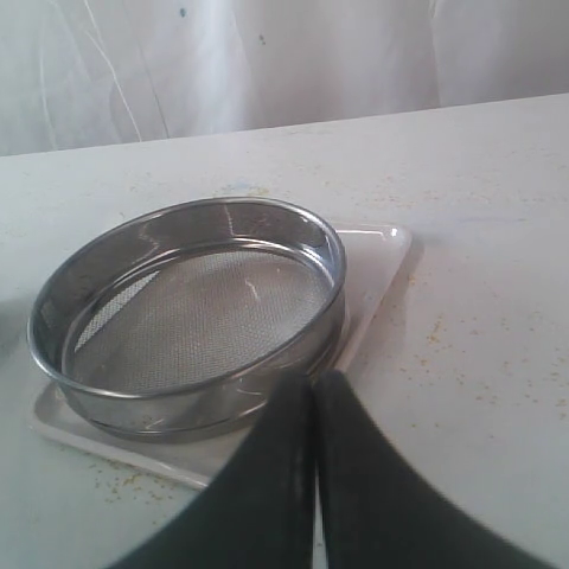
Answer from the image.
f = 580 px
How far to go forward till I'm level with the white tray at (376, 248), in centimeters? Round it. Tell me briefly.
34 cm from the fingertips.

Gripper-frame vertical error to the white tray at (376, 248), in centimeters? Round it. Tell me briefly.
The gripper should go 8 cm down.

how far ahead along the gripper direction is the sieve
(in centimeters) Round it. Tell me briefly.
28 cm ahead.

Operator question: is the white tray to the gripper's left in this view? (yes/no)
no

